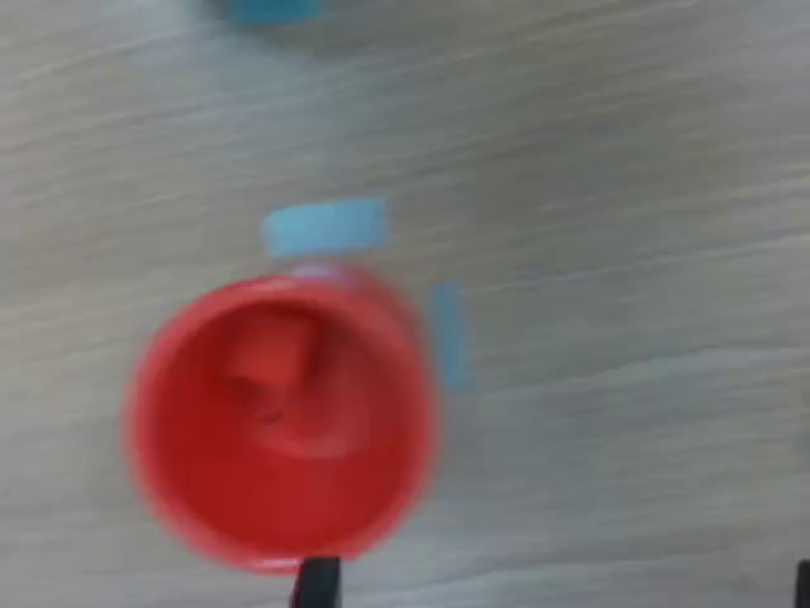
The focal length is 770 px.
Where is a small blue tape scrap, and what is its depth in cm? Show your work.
Pixel: (342, 227)
Endpoints: (263, 235), (387, 221)
Size in the image = √((387 - 263)² + (235 - 221)²) = 125 px
True size ≈ 4.8 cm
Depth = focal length · true size / size in the image = 770 · 4.8 / 125 = 29.6 cm
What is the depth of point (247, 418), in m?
0.298
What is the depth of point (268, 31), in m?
0.277
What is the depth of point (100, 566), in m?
0.338
